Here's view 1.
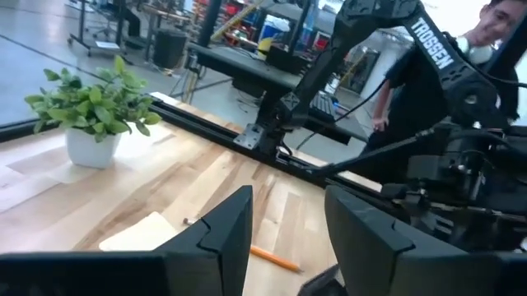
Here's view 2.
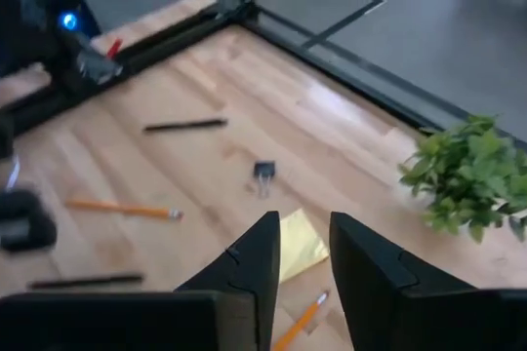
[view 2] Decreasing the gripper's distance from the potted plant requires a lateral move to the right.
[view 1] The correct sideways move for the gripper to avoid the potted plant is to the right.
